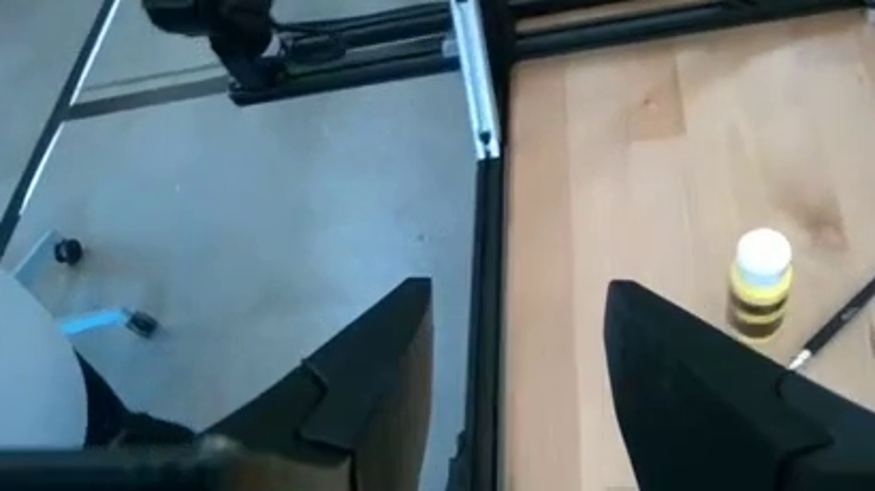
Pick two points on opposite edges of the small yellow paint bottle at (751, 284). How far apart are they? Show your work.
True span ≈ 3.0 cm
Edge pixels: (730, 283), (787, 286)
Span in pixels = sqrt((787 - 730)^2 + (286 - 283)^2) = 57 px
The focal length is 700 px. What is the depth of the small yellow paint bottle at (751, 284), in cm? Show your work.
Distance from the camera = focal length * true span / span in pixels = 700 * 3.0 / 57 = 36.8 cm
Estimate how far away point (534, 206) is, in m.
0.55
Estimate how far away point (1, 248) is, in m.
1.98
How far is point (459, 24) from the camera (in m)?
0.57
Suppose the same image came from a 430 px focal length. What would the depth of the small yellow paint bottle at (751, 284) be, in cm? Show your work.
Distance from the camera = focal length * true span / span in pixels = 430 * 3.0 / 57 = 22.6 cm
